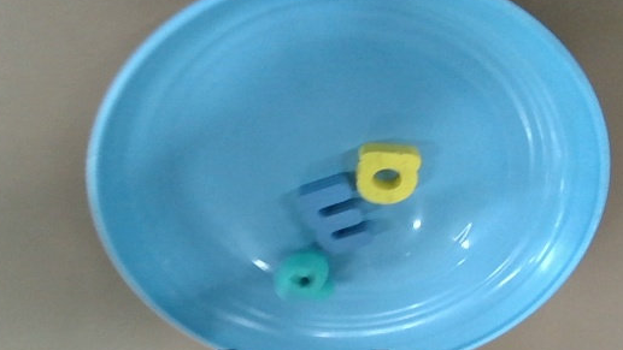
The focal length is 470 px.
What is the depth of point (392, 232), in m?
0.208
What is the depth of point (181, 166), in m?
0.184
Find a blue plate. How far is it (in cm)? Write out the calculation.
Position in the image: (184, 85)
Edges: (86, 168), (609, 168)
Size in pixels = 609 - 86 = 523 px
Physical size: about 18.6 cm
Depth = focal length * physical size / size in pixels = 470 * 18.6 / 523 = 16.7 cm
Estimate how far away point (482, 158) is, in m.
0.184
